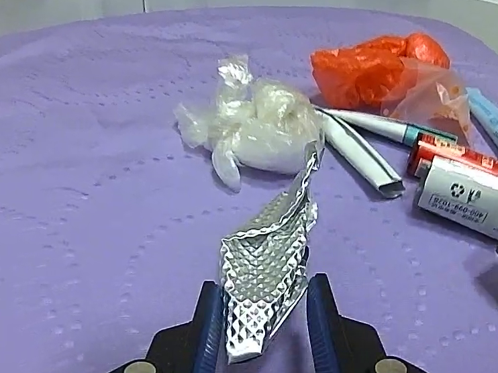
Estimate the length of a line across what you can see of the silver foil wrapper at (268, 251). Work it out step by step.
Real size ≈ 2.8 cm
Opposite edges: (221, 244), (307, 258)
Size in the image = √((307 − 221)² + (258 − 244)²) = 87 px
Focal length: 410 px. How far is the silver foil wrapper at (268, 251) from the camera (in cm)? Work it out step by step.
Distance = focal length × real size / size in the image = 410 × 2.8 / 87 = 13.2 cm
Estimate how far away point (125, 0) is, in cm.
56.0
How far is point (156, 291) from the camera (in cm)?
15.4
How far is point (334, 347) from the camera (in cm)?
8.5
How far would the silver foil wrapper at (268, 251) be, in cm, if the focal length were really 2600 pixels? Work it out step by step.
Distance = focal length × real size / size in the image = 2600 × 2.8 / 87 = 83.7 cm
